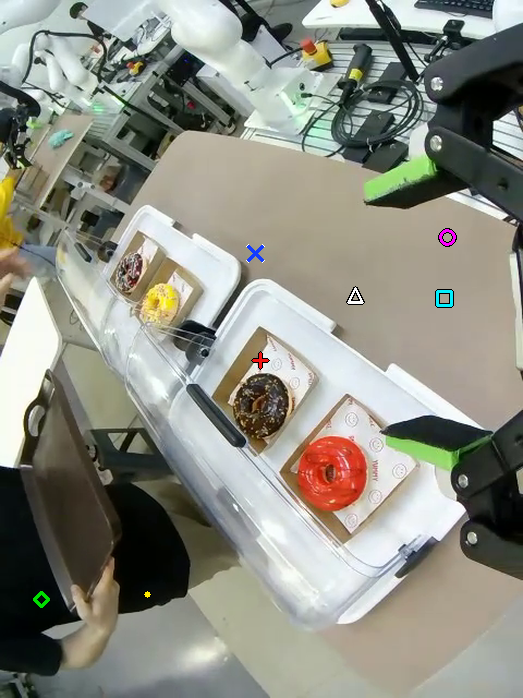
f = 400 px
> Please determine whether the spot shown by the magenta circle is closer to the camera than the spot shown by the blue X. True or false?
True
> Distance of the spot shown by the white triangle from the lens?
The spot shown by the white triangle lies at roughly 60 centimeters from the camera.
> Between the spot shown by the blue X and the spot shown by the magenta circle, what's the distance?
Between the spot shown by the blue X and the spot shown by the magenta circle, the distance is 39 centimeters.
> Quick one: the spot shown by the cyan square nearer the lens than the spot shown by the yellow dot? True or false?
True
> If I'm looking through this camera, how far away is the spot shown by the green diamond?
Looking through the camera, the spot shown by the green diamond is about 45 centimeters away.
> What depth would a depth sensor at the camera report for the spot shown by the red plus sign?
The camera depth at the spot shown by the red plus sign is 65 centimeters.
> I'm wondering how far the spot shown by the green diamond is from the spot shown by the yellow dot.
distance from the spot shown by the yellow dot to the spot shown by the green diamond is roughly 23 centimeters
